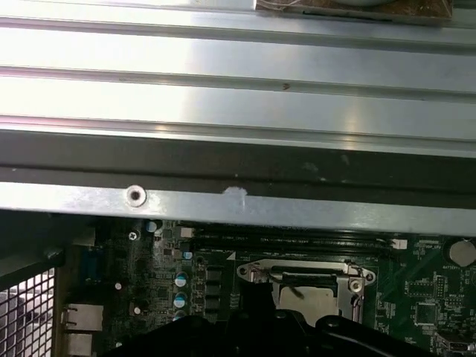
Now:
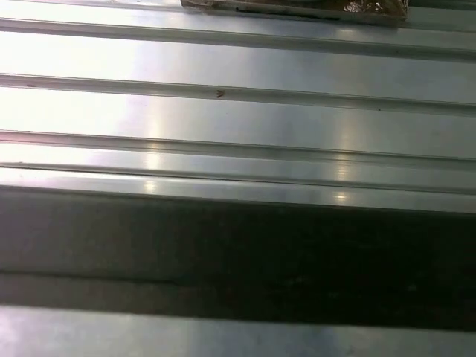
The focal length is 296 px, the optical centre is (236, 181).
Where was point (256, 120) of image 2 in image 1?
[318, 110]
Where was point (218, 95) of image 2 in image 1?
[284, 88]
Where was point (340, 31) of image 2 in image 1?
[392, 31]
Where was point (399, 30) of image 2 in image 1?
[443, 29]
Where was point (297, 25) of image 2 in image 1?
[355, 26]
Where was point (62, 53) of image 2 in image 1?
[149, 50]
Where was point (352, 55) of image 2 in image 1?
[402, 53]
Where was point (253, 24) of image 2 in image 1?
[317, 25]
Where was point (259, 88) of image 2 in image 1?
[321, 82]
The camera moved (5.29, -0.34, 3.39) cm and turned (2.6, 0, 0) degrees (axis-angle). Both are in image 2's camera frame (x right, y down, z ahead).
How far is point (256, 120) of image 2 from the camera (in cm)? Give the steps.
Same point in image 1: (318, 110)
Lens distortion: small
Without the rotation = (318, 110) rotated by (-2.6, 0, 0) degrees = (317, 124)
Parallax in x = 317 - 256 = 61 px
Pixels from centre = 317 - 236 = 81 px
Depth = (focal length * move right - pixels from centre * move ahead) / parallax = (296 * 5.29 - 81 * 3.39) / 61 = (1565.84 - 274.59) / 61 = 1291.25 / 61 = 21.2 cm
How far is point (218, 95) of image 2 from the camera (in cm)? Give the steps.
Same point in image 1: (284, 88)
Lens distortion: small
Without the rotation = (284, 88) rotated by (-2.6, 0, 0) degrees = (283, 103)
Parallax in x = 283 - 218 = 65 px
Pixels from centre = 283 - 236 = 47 px
Depth = (focal length * move right - pixels from centre * move ahead) / parallax = (296 * 5.29 - 47 * 3.39) / 65 = (1565.84 - 159.33) / 65 = 1406.51 / 65 = 21.6 cm
